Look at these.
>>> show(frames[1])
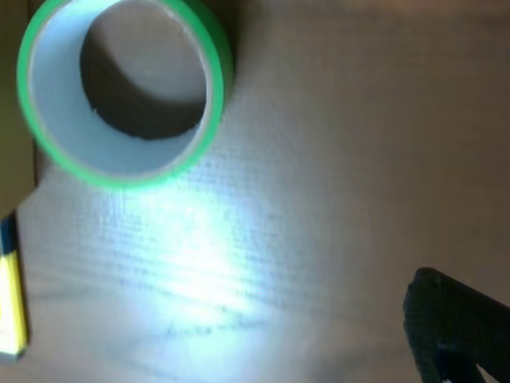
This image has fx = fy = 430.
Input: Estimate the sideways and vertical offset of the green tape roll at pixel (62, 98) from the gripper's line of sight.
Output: Approximately 6.6cm left and 0.7cm up.
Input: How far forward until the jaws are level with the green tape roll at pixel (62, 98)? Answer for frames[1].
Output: It's 12.8cm.
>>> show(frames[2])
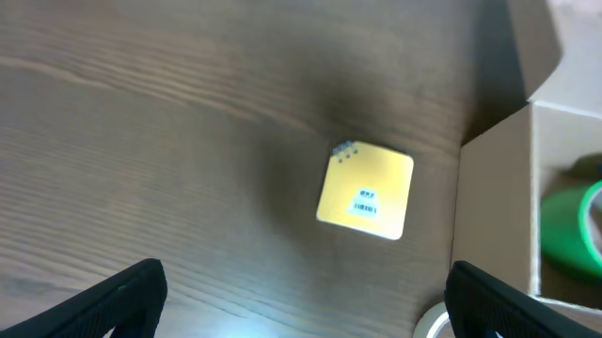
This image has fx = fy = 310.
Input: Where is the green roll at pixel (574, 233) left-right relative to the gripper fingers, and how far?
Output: About 21.9cm right, I think.
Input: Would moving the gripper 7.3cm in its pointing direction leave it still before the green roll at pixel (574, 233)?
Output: Yes.
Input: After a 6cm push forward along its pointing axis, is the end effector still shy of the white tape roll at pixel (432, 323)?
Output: Yes.
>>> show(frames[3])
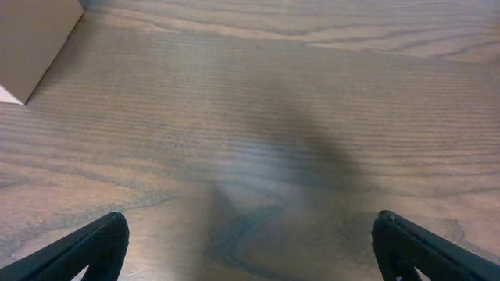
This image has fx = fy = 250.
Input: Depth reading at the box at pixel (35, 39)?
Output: I'd say 22.4cm.
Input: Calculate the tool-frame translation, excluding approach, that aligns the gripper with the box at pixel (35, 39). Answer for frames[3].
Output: Shift it 19.0cm left and 5.9cm up.
